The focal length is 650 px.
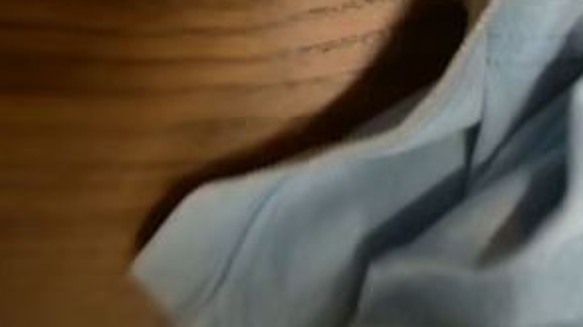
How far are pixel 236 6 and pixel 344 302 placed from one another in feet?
0.243

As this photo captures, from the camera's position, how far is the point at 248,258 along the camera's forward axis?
15.6 cm

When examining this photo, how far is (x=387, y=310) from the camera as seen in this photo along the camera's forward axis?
0.146 m

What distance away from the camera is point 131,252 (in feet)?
0.519

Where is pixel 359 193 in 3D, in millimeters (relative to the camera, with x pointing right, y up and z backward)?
(17, -7, -157)

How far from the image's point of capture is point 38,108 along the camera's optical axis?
14.9cm

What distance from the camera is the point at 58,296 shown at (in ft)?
0.522

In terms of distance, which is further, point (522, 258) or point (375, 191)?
point (375, 191)

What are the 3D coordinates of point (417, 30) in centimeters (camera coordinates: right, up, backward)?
(3.0, 3.2, -15.0)

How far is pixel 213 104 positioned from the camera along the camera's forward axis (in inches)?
5.96

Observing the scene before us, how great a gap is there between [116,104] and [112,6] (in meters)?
0.021

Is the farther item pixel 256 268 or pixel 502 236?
pixel 256 268

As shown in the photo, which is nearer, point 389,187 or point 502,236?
point 502,236

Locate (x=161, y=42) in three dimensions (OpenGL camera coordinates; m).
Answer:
(-0.028, 0.027, -0.148)

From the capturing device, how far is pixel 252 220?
0.503ft

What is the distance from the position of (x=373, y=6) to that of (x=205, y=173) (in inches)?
2.18

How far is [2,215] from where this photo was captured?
0.154 metres

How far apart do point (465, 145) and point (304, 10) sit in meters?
0.050

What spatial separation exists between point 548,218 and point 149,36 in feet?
0.314

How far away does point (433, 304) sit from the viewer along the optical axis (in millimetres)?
142

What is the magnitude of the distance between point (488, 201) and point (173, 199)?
7.3cm
